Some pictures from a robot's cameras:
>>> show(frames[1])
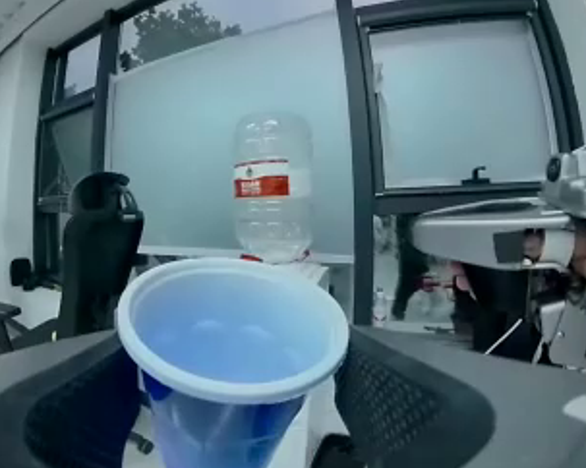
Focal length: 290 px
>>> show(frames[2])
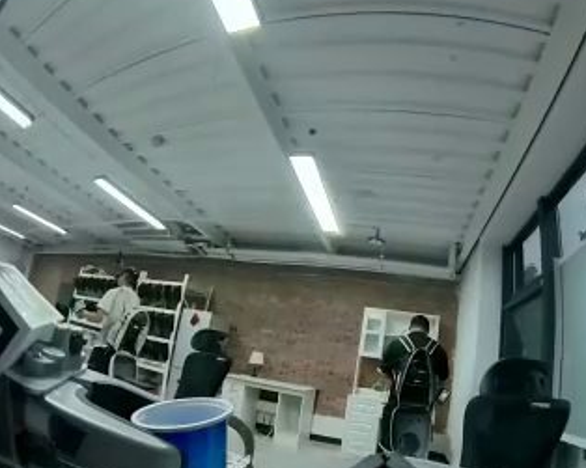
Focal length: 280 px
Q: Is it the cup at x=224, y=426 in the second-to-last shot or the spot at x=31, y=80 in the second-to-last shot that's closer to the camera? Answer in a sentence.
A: Comparing the cup at x=224, y=426 in the second-to-last shot and the spot at x=31, y=80 in the second-to-last shot, the smaller distance from the camera belongs to the cup at x=224, y=426 in the second-to-last shot.
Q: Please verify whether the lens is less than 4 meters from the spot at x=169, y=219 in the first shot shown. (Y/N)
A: Y.
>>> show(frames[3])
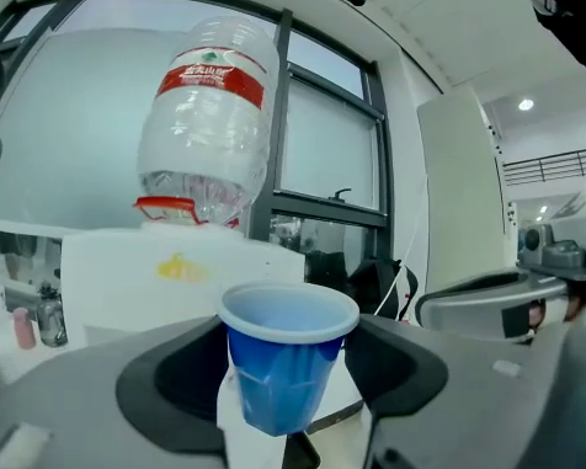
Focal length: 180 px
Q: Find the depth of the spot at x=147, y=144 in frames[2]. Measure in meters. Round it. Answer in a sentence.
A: The depth of the spot at x=147, y=144 in frames[2] is 3.0 meters.
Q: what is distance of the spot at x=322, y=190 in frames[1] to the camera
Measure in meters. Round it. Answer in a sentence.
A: Along the camera's viewing axis, the spot at x=322, y=190 in frames[1] is 1.3 meters out.
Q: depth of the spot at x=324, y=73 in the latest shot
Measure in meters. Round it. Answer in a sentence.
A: The image puts the spot at x=324, y=73 in the latest shot at a depth of 1.1 meters.
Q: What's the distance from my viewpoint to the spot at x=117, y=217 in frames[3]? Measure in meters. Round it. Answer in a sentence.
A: The z-distance from the camera to the spot at x=117, y=217 in frames[3] is 0.6 meters.
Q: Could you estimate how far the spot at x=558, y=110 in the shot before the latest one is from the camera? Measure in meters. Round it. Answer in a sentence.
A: The image puts the spot at x=558, y=110 in the shot before the latest one at a depth of 1.2 meters.
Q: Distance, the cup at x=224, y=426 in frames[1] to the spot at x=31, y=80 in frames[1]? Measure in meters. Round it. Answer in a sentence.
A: The 3D distance between the cup at x=224, y=426 in frames[1] and the spot at x=31, y=80 in frames[1] comes to 2.9 meters.
